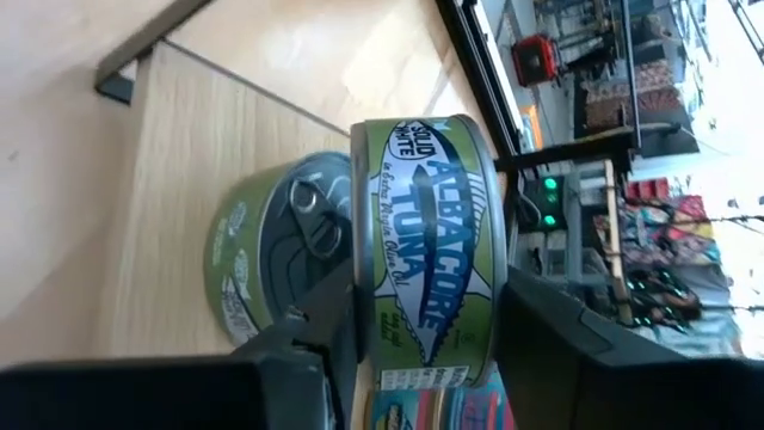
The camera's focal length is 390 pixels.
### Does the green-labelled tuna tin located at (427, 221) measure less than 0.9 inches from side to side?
no

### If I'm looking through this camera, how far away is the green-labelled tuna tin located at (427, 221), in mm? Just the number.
87

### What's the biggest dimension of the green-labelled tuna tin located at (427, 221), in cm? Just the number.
6.7

